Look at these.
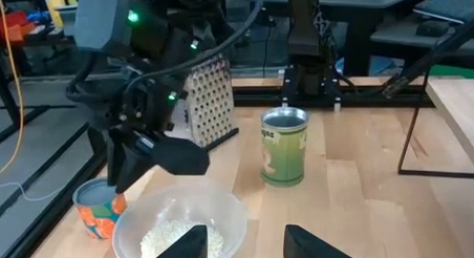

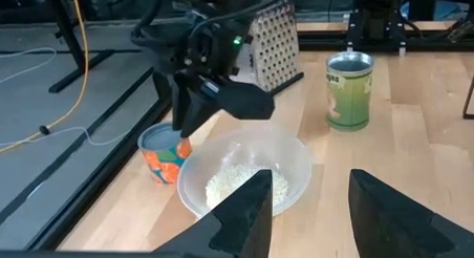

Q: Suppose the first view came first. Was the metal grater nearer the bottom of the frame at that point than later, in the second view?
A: yes
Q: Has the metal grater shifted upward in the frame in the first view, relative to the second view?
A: no
